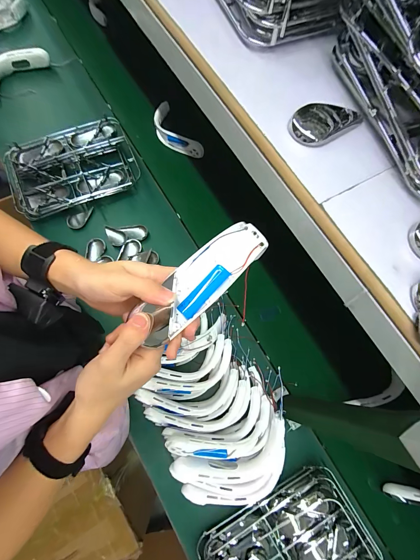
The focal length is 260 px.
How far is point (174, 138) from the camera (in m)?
0.801
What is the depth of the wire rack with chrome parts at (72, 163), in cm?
75.3
